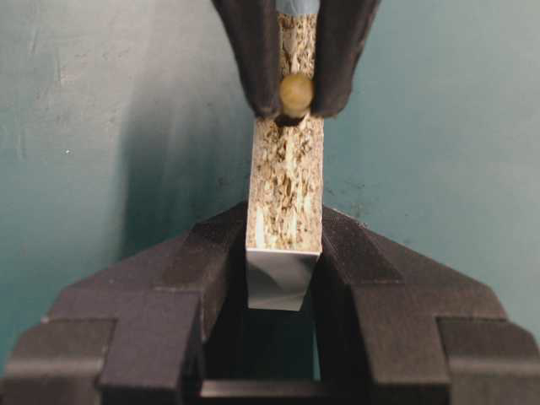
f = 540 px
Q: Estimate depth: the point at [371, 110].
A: About 7.3 inches.
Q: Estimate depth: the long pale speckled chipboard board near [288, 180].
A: About 4.5 inches.
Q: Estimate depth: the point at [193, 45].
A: About 7.5 inches.
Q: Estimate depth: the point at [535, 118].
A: About 7.4 inches.
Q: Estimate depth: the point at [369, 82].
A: About 7.5 inches.
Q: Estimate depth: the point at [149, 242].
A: About 6.5 inches.
